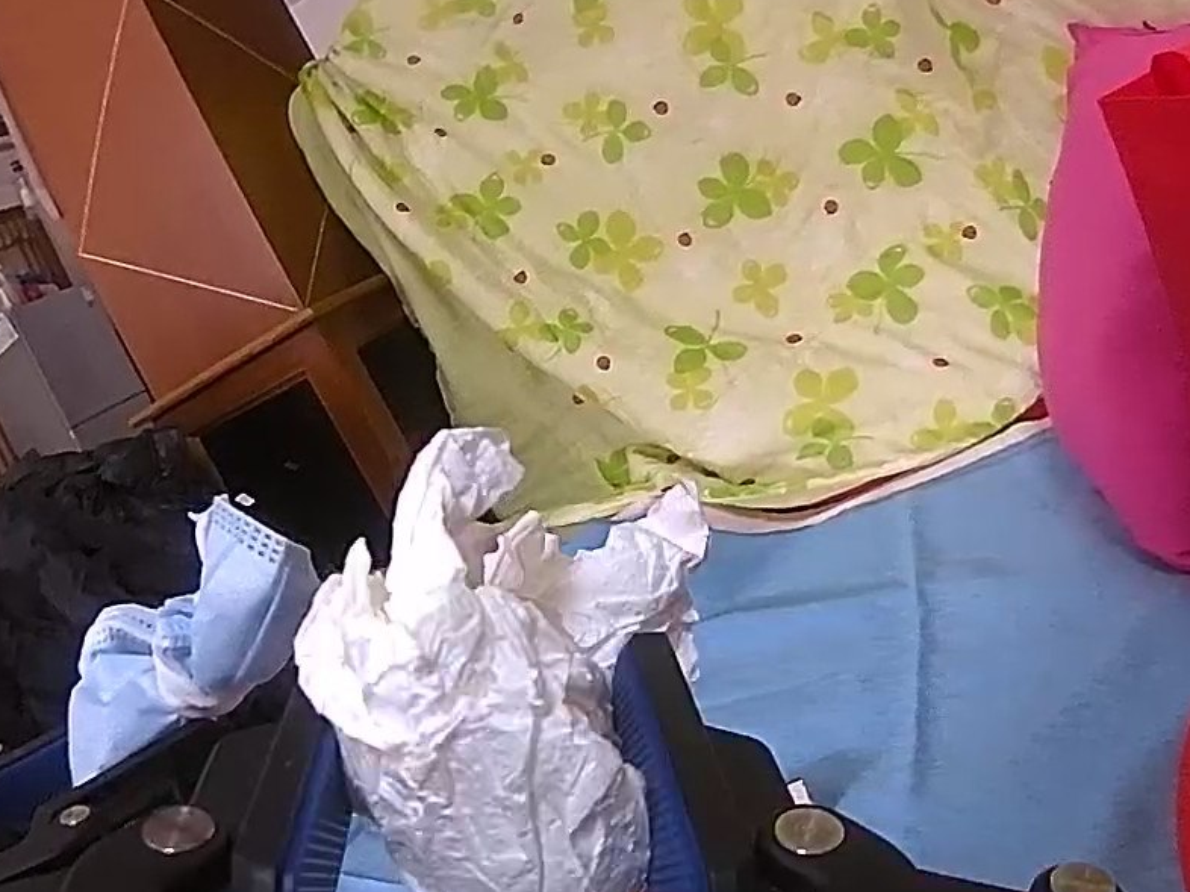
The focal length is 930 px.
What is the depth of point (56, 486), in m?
1.243
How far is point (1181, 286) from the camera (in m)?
0.371
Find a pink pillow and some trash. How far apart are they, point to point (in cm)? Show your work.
Pink pillow: pixel (1109, 346), depth ≈ 53.2 cm
Trash: pixel (461, 674), depth ≈ 10.6 cm
Difference in the image plane ≈ 43.8 cm
Depth difference = 53.2 - 10.6 = 42.6 cm
Straight-line distance = √(difference in the image plane² + depth difference²) = √(43.8² + 42.6²) = 61.1 cm
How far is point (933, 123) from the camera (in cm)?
99.3
